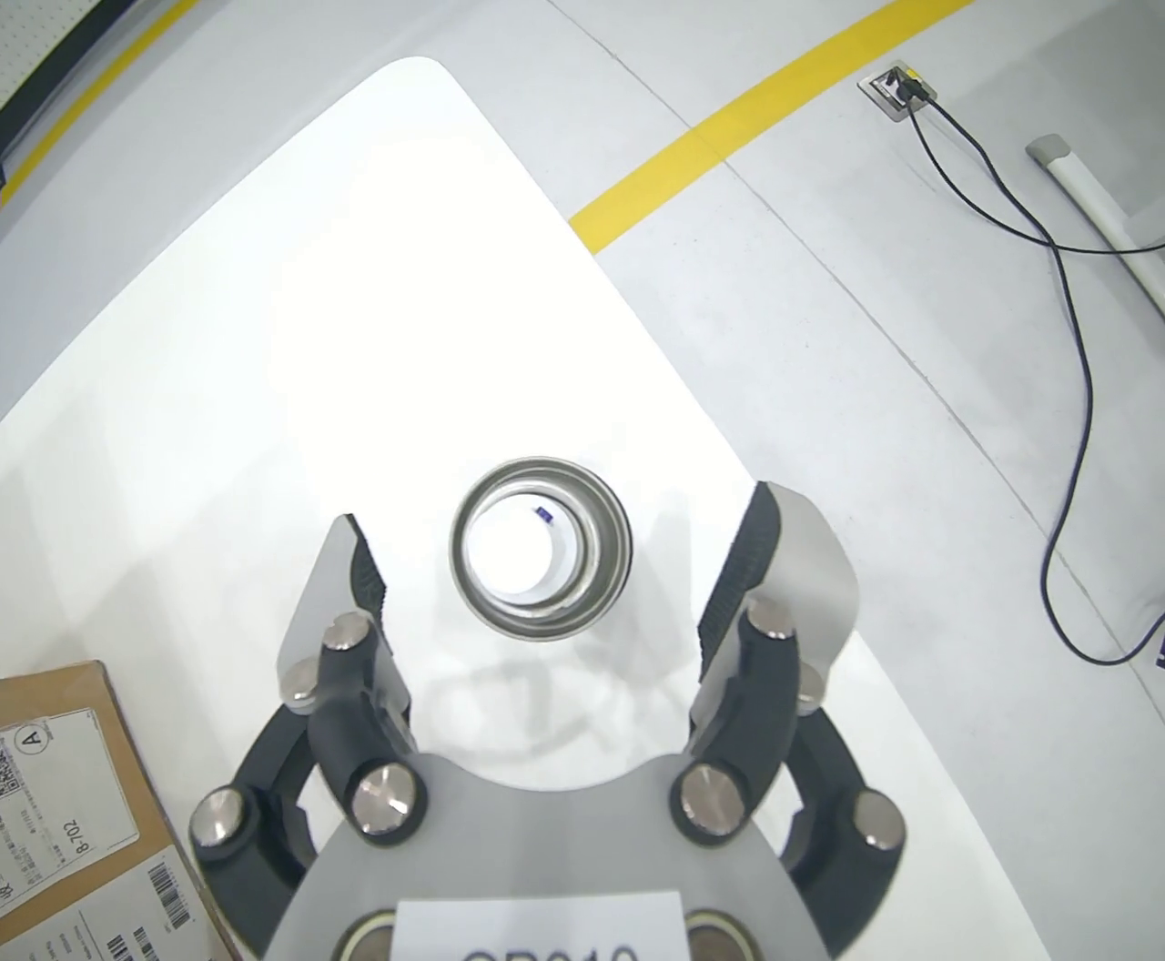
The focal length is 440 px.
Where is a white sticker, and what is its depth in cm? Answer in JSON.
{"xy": [542, 926], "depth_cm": 4.9}
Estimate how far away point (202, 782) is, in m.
0.214
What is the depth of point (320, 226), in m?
0.227
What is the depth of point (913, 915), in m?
0.161
